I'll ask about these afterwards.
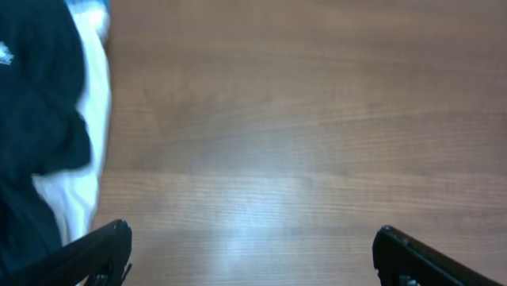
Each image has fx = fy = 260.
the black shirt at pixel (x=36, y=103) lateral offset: left by 25.1 cm
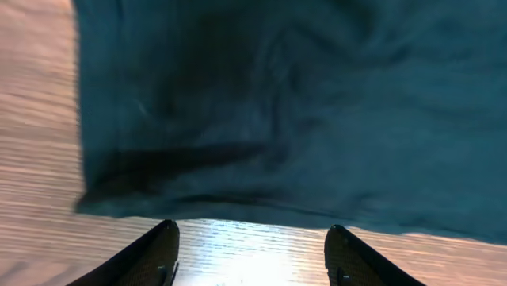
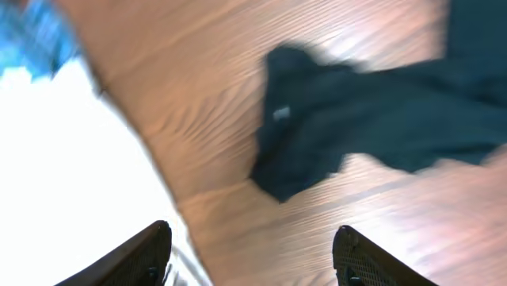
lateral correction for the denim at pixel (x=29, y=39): left
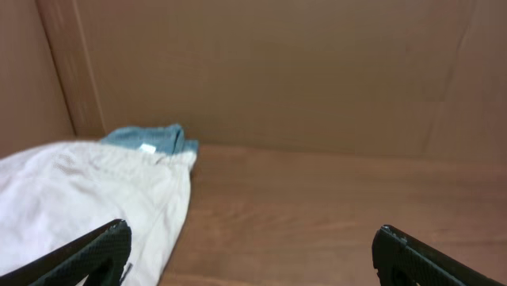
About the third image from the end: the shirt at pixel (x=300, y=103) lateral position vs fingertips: right by 2.6 cm
